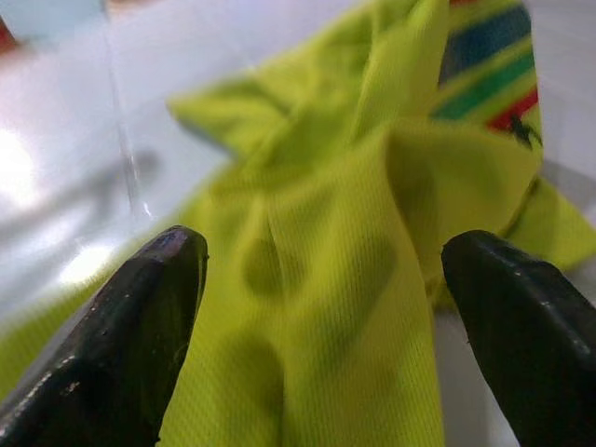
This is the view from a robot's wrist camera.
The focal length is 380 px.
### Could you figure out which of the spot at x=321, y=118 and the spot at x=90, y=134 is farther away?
Probably the spot at x=90, y=134.

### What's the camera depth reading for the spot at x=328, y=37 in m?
0.206 metres from the camera.

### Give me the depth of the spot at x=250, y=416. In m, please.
The depth is 0.096 metres.

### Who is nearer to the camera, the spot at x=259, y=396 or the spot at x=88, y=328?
The spot at x=88, y=328, I think.

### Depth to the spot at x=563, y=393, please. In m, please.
It's about 0.060 metres away.

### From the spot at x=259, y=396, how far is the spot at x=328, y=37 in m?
Around 0.184 metres.

